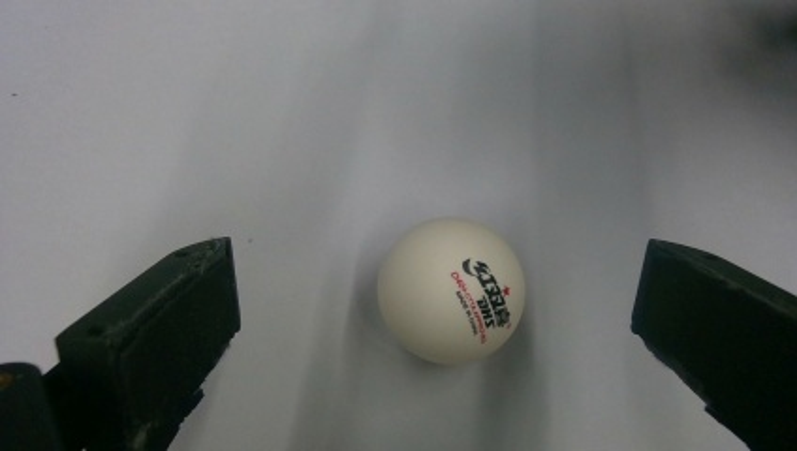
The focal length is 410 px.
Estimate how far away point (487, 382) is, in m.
0.12
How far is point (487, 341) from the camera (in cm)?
9.5
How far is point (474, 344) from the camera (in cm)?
9.4
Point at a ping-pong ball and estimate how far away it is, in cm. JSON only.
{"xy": [450, 290], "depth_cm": 9.2}
